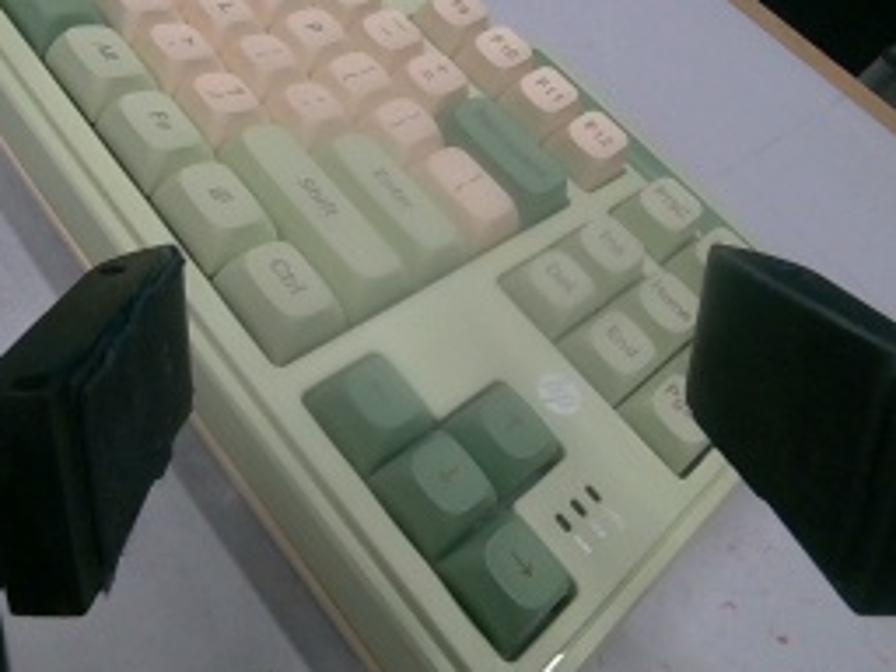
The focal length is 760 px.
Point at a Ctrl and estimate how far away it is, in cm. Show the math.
Pixel: (274, 292)
Edge pixels: (249, 251), (311, 344)
Apparent size = √((311 - 249)² + (344 - 251)²) = 112 px
Physical size ≈ 2.2 cm
Distance = focal length · physical size / apparent size = 760 · 2.2 / 112 = 14.9 cm
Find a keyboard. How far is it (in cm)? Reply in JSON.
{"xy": [264, 103], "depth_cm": 18.3}
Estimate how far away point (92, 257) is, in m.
0.160
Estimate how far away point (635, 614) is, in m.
0.164
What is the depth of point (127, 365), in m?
0.077
